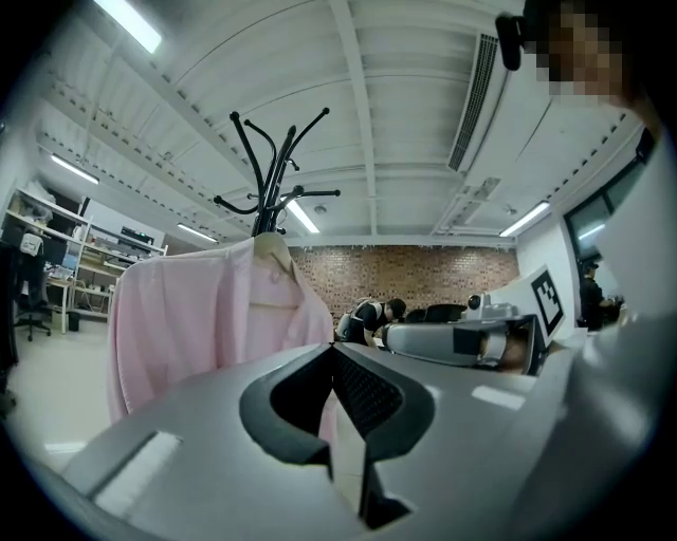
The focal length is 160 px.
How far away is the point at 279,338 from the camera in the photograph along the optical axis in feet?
0.97

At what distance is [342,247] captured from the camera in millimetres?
3506

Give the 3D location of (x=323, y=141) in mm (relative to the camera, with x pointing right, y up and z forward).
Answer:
(-112, 1445, 1542)

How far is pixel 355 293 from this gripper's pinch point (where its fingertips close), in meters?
3.15

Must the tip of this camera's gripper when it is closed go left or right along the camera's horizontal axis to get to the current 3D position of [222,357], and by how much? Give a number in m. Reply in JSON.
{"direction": "left", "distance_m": 0.160}

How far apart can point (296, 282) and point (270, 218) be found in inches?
6.54

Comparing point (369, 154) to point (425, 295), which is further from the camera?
point (425, 295)

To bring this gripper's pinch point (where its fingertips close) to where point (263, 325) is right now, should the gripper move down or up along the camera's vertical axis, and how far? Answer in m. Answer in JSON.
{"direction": "down", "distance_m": 0.053}

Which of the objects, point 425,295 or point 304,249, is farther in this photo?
point 304,249

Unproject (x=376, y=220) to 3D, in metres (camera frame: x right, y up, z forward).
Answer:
(0.792, 0.866, 2.821)

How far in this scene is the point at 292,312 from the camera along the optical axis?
1.066 feet

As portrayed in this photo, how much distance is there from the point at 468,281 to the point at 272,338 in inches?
144.41

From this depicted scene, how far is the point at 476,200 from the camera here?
1792mm

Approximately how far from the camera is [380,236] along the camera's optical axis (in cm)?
332.7

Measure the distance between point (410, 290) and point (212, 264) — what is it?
3248 millimetres

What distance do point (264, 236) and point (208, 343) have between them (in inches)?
8.08

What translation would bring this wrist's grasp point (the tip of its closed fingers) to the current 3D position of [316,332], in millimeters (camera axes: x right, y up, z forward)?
(-47, -104, 257)

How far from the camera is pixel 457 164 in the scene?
124.4 cm

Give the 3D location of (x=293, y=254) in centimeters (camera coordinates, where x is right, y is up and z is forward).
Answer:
(-95.6, 31.5, 378.4)

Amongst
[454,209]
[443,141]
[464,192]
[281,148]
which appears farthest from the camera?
[454,209]

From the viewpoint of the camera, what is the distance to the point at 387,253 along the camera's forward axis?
321.9cm

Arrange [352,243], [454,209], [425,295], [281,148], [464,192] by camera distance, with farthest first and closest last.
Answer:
[352,243] > [425,295] > [454,209] > [464,192] > [281,148]

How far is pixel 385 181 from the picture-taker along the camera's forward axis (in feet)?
6.87

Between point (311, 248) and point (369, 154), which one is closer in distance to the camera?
point (369, 154)

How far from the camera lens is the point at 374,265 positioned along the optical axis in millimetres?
3225

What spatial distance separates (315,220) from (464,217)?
9.803 ft

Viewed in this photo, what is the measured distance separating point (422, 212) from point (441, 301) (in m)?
1.75
